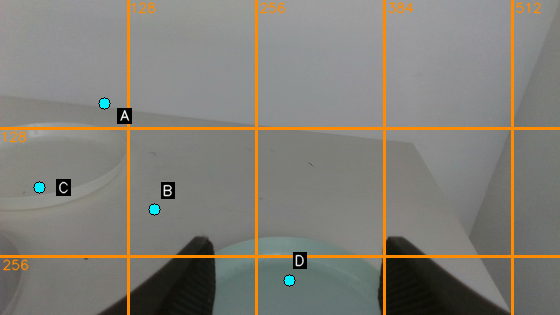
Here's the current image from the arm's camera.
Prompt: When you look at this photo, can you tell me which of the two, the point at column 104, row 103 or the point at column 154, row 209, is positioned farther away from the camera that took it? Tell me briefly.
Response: The more distant is the point at column 104, row 103.

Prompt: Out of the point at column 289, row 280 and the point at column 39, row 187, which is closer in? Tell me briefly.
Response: Should be the point at column 289, row 280.

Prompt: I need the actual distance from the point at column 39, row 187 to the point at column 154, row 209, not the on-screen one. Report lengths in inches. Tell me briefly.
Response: Around 5.1 inches, point to point.

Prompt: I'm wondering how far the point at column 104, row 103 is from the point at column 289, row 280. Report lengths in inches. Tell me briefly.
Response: 18.9 inches

